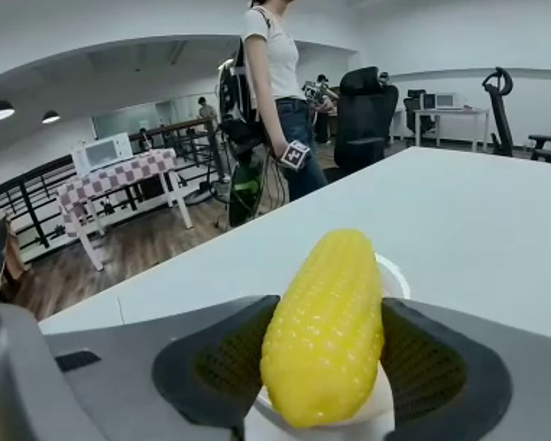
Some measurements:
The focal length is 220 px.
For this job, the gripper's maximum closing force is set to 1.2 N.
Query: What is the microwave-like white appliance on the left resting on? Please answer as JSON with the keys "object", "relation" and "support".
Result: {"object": "white appliance", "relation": "on", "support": "table with a checked cover"}
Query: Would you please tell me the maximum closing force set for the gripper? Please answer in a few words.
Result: 1.2 N
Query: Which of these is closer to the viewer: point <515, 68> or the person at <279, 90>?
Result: person at <279, 90>
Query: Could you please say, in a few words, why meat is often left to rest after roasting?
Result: So it keeps its juices
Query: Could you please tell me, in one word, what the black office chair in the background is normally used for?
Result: Sitting
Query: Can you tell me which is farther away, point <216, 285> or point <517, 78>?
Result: point <517, 78>
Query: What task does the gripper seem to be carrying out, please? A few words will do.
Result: Gripping a yellow corn cob
